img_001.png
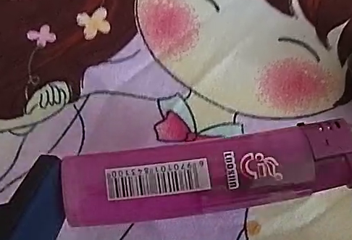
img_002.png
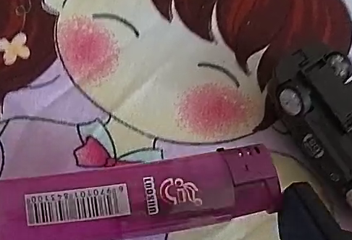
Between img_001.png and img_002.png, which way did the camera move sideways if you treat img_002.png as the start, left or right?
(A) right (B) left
B
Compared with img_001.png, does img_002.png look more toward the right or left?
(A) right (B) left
A
